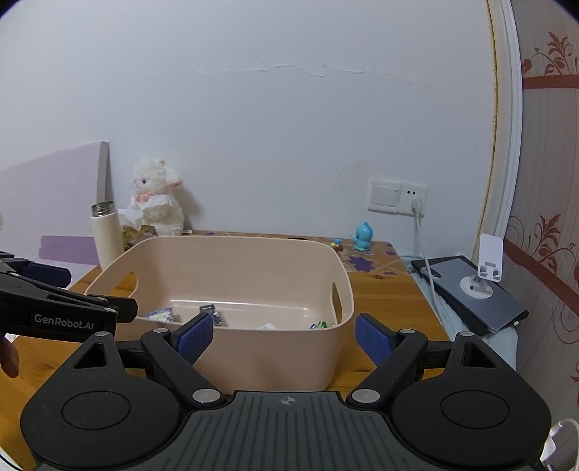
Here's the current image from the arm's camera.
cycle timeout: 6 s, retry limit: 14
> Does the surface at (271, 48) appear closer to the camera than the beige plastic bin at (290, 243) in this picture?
No.
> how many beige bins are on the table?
just one
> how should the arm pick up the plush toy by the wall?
Grip it gently around the body, since it's soft and looks loosely wrapped.
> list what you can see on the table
A beige bin with small items in it, a white cylindrical container, a wrapped plush toy, a small blue object, and a dark flat device with a white stand-like item by it.
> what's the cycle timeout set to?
The cycle timeout is 6 s.
